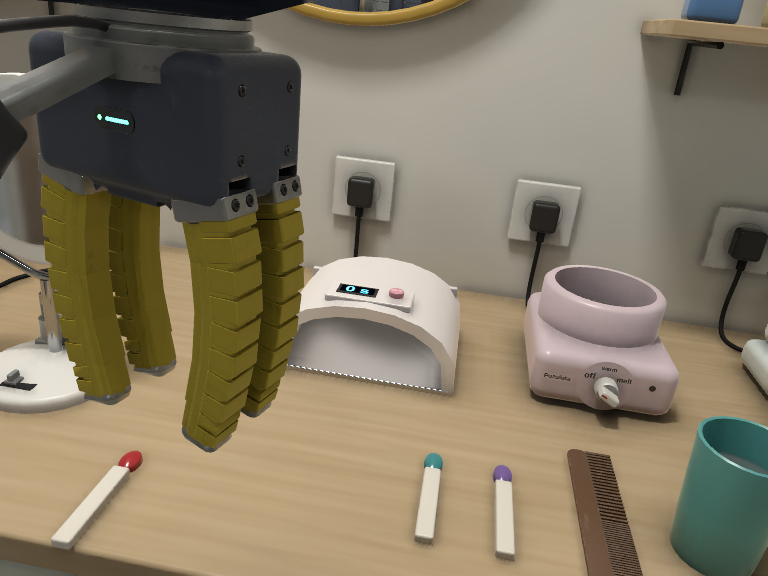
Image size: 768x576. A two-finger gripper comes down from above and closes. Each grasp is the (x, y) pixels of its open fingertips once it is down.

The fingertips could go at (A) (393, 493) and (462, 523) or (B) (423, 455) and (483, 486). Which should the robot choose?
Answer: A

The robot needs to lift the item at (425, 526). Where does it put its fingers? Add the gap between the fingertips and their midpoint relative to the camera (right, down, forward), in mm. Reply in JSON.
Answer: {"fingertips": [[407, 493], [451, 501]], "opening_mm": 36, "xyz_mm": [36, 170, 508]}

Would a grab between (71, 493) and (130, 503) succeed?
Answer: Yes

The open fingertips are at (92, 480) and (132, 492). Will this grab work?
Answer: Yes

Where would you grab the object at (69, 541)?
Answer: [[79, 492], [124, 501]]

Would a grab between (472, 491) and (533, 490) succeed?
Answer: Yes

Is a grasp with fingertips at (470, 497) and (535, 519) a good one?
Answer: Yes

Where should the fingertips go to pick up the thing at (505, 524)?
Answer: [[480, 506], [525, 514]]

